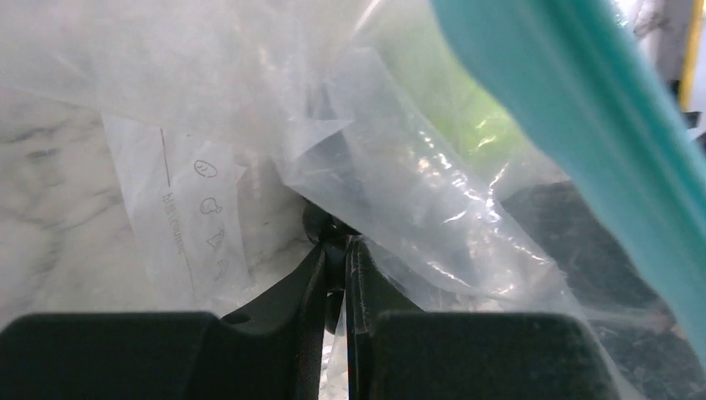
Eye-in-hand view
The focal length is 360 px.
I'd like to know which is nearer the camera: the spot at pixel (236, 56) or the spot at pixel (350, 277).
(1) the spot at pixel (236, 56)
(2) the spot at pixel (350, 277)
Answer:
(2) the spot at pixel (350, 277)
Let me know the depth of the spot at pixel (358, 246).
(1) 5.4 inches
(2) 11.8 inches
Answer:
(1) 5.4 inches
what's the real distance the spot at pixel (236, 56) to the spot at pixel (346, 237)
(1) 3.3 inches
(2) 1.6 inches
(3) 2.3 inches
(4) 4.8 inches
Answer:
(1) 3.3 inches
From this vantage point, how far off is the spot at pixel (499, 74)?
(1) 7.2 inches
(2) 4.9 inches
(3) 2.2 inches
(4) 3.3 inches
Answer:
(1) 7.2 inches
